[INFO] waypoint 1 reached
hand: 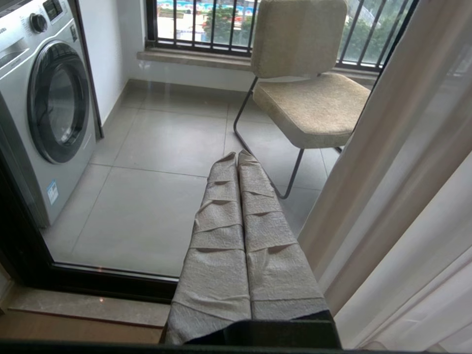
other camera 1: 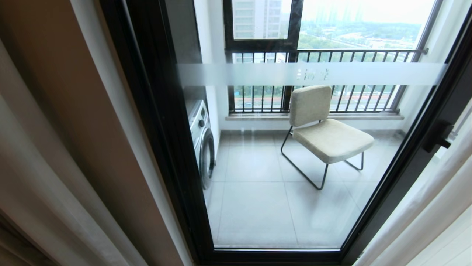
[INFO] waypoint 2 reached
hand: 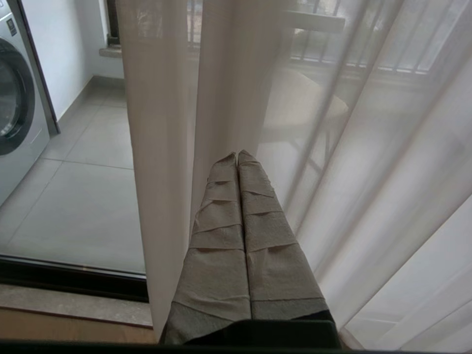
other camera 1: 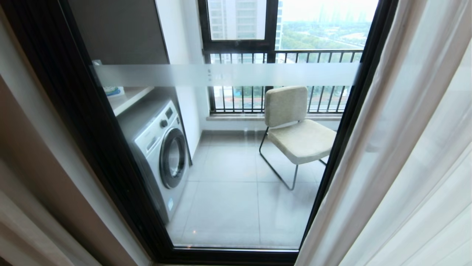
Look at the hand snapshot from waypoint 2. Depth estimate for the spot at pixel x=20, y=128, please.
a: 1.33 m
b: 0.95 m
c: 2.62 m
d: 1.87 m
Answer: a
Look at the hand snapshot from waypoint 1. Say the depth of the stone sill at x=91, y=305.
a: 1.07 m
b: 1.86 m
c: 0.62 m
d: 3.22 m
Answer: a
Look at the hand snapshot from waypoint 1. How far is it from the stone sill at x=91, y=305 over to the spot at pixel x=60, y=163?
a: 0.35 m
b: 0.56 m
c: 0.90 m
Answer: b
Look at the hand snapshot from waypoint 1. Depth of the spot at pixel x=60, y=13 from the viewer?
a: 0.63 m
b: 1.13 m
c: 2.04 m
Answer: b
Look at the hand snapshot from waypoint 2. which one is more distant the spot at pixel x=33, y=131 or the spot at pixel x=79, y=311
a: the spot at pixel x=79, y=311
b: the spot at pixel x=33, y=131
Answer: b
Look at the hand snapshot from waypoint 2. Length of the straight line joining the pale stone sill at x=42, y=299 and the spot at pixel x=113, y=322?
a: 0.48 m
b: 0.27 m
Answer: b
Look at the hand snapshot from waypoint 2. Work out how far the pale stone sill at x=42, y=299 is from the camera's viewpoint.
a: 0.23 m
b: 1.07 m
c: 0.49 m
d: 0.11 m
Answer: b
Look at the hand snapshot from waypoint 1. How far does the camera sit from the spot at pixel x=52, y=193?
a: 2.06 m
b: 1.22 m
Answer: b
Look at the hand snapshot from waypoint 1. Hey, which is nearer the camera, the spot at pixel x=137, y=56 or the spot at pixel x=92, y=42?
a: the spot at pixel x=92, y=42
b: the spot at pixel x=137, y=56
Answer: a
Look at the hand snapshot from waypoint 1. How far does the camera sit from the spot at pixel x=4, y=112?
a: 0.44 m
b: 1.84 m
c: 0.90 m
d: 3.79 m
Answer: c
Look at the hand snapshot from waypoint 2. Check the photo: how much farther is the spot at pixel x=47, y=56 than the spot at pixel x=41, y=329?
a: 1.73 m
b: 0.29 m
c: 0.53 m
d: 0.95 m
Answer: c
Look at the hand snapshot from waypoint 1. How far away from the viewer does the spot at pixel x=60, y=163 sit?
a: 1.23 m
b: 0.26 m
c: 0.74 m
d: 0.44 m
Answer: a
